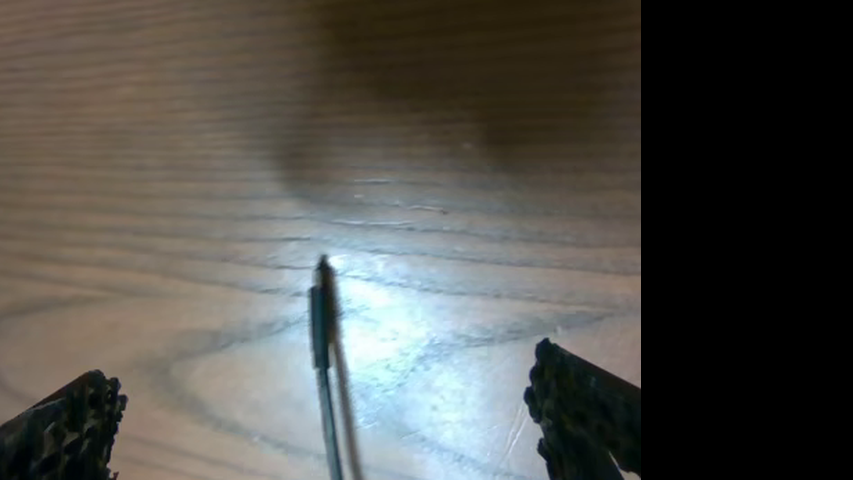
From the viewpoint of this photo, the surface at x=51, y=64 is 17.0 centimeters away.
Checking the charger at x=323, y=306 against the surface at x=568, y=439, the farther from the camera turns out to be the charger at x=323, y=306.
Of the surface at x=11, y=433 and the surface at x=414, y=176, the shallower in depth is the surface at x=11, y=433.
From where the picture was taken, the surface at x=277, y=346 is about 18.0 centimeters away.
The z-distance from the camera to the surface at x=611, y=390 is 7.2 centimeters.
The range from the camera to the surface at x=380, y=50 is 14.3 centimeters.
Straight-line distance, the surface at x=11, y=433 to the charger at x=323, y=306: 11.3 centimeters.
